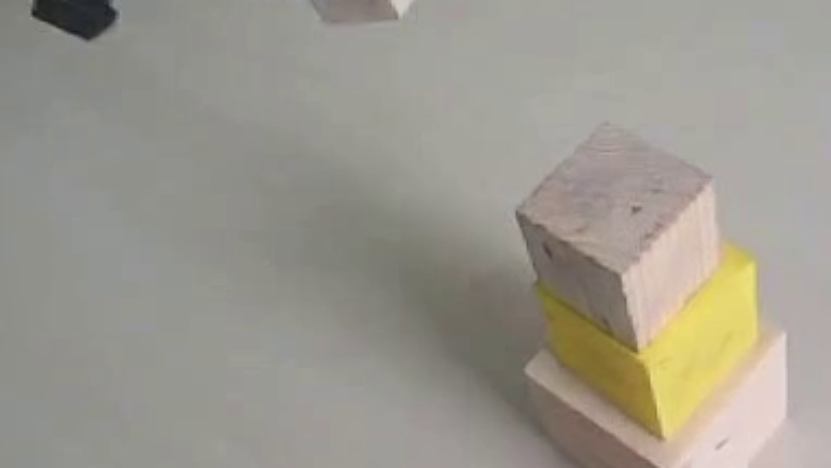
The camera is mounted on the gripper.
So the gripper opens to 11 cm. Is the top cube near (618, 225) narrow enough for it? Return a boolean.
True
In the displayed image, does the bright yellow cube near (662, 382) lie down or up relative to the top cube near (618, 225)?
Down.
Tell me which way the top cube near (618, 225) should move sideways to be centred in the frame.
Left.
